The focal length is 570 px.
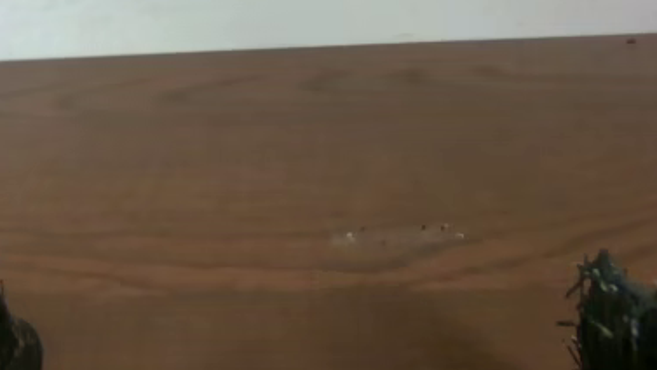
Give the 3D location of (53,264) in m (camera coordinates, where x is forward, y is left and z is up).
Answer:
(0.344, 0.171, -0.049)

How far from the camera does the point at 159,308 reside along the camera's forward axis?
0.315 m

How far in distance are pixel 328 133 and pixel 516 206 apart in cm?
15.5

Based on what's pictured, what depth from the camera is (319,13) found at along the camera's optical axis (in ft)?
1.884

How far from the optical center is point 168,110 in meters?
0.494

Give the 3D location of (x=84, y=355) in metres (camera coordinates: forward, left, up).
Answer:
(0.292, 0.127, -0.088)

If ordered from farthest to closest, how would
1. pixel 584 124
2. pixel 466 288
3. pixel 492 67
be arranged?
pixel 492 67 → pixel 584 124 → pixel 466 288

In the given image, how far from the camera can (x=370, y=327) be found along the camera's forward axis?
305 mm

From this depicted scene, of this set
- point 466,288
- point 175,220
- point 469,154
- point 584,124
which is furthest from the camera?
point 584,124

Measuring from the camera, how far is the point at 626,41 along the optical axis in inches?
23.03

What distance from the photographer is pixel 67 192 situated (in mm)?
400

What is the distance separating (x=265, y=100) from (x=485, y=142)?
0.628 ft

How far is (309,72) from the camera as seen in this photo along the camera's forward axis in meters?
0.547

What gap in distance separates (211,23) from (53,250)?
0.312 m

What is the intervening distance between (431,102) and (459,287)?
0.690 feet

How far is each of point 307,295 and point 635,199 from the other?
0.225 metres

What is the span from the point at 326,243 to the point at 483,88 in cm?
24.1

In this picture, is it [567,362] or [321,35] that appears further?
[321,35]

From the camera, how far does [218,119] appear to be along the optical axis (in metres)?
0.480

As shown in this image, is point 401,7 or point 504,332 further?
point 401,7

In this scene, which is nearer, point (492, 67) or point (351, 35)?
point (492, 67)

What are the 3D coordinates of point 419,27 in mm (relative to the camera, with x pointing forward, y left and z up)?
(588, -94, 165)

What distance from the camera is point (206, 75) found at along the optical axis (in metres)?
0.546
